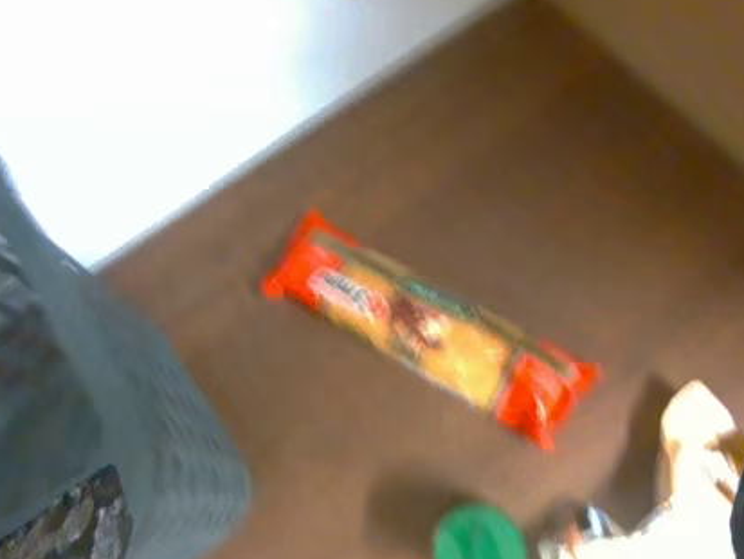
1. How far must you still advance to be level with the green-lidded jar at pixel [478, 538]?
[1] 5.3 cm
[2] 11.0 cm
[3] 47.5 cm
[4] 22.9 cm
4
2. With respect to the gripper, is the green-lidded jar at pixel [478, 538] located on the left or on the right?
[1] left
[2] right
2
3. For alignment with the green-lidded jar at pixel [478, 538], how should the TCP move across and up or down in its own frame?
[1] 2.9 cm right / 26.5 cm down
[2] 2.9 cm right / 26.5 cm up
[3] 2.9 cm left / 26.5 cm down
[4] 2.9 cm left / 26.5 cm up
1
